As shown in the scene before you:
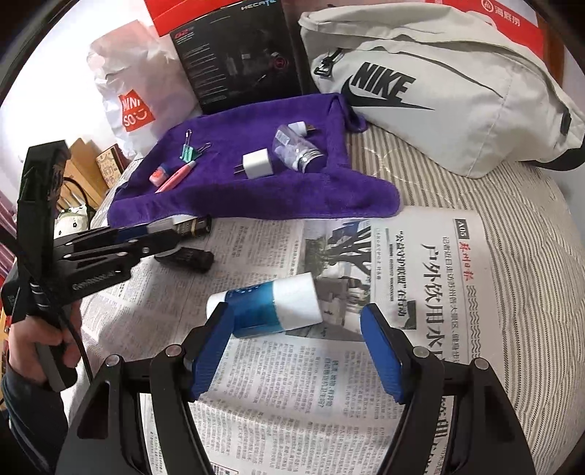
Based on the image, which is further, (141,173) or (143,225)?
(141,173)

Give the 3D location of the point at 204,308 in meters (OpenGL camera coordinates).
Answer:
(-0.081, -0.052, -0.180)

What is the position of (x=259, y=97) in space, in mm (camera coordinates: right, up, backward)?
(-69, 276, -338)

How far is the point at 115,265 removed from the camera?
111 mm

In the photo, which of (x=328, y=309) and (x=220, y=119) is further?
(x=220, y=119)

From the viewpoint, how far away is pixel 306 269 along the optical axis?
0.595ft

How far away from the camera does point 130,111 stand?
27.6 cm

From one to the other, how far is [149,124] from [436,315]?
1.697ft

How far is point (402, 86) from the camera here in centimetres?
18.4

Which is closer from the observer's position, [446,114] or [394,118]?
[446,114]

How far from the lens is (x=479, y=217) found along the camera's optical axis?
0.162 meters

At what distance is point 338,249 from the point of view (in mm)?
185

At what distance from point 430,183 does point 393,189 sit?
2.89 inches

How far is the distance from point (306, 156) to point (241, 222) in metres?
0.093

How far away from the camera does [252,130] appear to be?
319 millimetres

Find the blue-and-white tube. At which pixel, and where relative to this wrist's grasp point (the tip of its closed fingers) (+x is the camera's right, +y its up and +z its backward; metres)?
(271,307), offset (-0.017, 0.000, -0.006)

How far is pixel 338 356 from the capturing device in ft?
0.459

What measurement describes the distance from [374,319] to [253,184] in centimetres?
15.6
